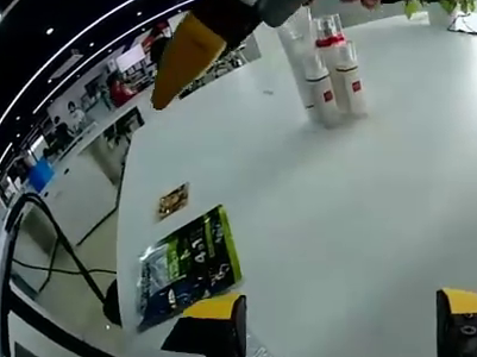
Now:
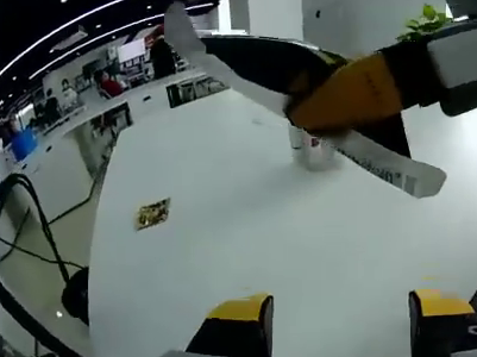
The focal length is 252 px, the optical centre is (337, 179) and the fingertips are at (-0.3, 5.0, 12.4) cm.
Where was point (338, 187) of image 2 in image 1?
[358, 140]
